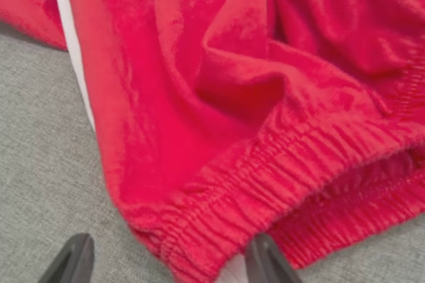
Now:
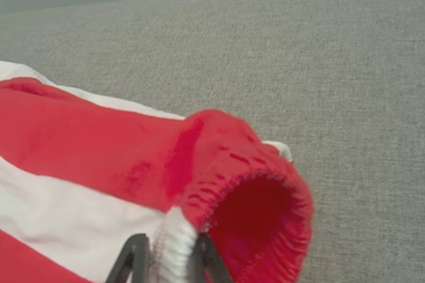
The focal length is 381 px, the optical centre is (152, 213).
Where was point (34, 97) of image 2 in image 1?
out of view
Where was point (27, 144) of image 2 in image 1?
out of view
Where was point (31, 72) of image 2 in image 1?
out of view
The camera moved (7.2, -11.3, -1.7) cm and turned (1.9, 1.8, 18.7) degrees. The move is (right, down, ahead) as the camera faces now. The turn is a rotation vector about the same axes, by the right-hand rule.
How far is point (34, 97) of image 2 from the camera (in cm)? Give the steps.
Same point in image 1: out of view, so can't triangulate
Depth ≈ 19.6 cm
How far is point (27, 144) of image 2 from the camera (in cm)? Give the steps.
Same point in image 1: out of view, so can't triangulate
Depth ≈ 17.4 cm
